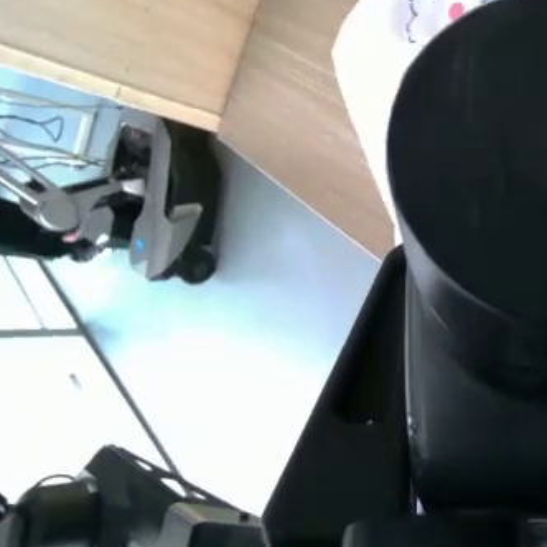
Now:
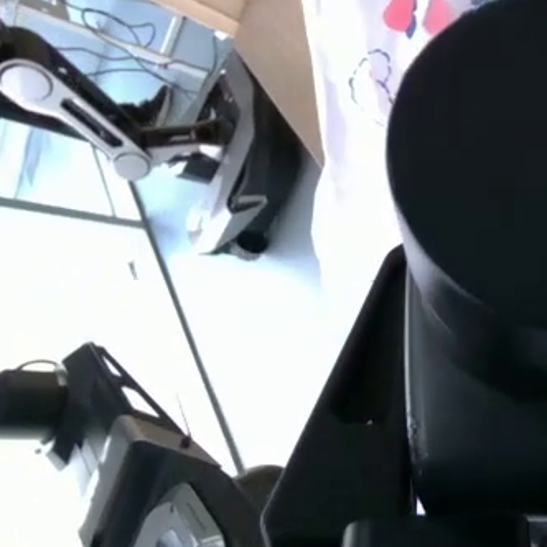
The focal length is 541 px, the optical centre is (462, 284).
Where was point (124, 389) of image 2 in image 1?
[163, 480]
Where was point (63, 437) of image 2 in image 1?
[104, 545]
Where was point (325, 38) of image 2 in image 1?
[363, 123]
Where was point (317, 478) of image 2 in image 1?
on the gripper
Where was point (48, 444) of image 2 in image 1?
out of view
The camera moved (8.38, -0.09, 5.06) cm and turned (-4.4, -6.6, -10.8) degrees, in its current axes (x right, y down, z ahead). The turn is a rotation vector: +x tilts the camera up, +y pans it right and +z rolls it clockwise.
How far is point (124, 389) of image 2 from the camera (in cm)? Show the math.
Same point in image 1: (163, 480)
Lens distortion: small
Corrected for the turn = (163, 480) rotated by (4.4, 6.6, 10.8) degrees = (220, 376)
Parallax in x = 220 - 124 = 96 px
Pixels from centre = 220 - 462 = -242 px
Depth = (focal length * move right - pixels from centre * move ahead) / parallax = (541 * 8.38 - (-242) * 5.06) / 96 = (4533.58 - (-1224.52)) / 96 = 5758.1 / 96 = 60.0 cm
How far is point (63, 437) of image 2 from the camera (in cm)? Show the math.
Same point in image 1: (104, 545)
Lens distortion: too large to triangulate
Estimated depth ≈ 60.0 cm
